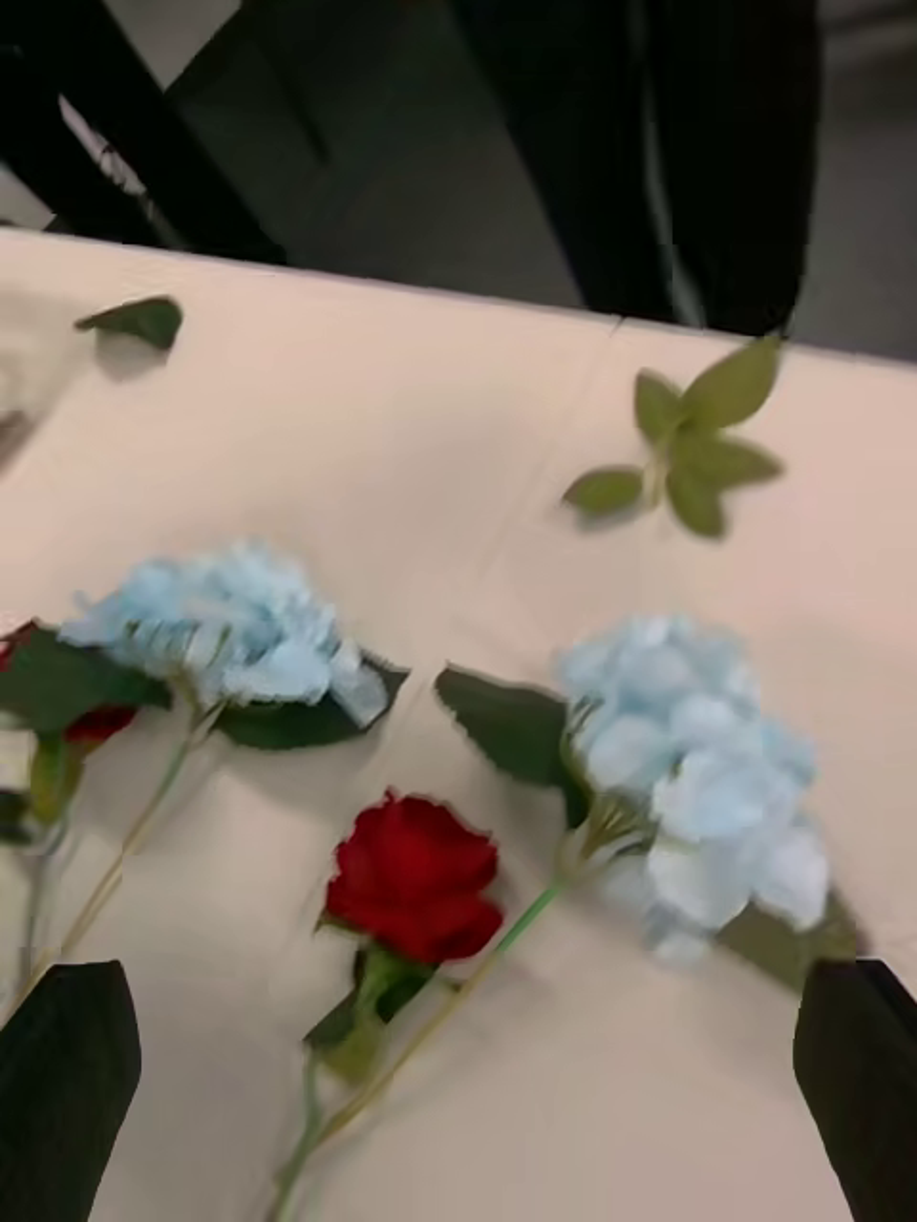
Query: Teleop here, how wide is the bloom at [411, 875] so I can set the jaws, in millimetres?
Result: 78mm
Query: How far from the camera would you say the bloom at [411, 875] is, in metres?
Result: 0.321m
